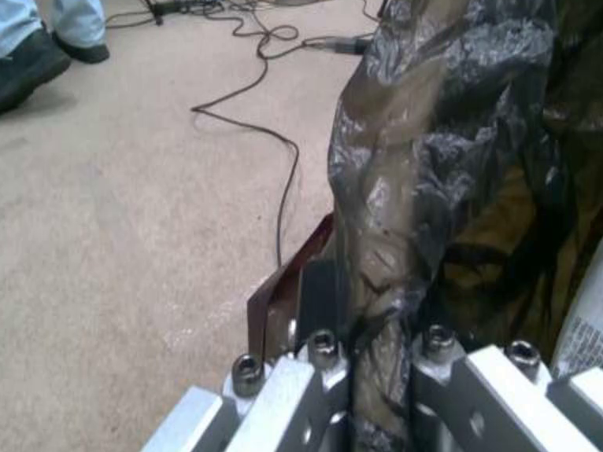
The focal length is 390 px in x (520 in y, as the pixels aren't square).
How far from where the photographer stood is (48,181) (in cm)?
100.4

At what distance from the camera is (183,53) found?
156.4 cm

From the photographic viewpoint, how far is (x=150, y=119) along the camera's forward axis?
3.975 ft

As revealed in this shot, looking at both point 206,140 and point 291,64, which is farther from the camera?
point 291,64

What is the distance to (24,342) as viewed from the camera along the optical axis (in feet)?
2.246

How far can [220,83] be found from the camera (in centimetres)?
137.0

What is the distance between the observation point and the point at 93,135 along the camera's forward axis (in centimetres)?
115.9

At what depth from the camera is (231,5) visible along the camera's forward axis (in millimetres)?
1946

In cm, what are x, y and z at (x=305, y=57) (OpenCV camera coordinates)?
(2.0, -48.2, 150.5)

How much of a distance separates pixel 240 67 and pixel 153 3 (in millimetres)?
733

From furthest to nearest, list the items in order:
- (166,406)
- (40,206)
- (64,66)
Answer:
(64,66) > (40,206) > (166,406)

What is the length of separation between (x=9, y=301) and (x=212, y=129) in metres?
0.595

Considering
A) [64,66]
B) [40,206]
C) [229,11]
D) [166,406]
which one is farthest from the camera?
[229,11]

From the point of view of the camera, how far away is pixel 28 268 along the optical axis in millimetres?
803

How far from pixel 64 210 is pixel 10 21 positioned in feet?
1.862

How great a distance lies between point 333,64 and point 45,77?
934mm

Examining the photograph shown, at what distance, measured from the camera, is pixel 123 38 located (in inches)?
65.93

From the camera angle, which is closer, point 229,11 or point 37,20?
point 37,20

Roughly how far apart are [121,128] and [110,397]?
740 mm

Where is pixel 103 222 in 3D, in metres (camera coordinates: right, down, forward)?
(-0.438, -0.006, 0.893)

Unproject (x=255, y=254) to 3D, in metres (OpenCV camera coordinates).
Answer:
(-0.093, 0.045, 0.809)

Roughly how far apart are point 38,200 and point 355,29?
4.210ft
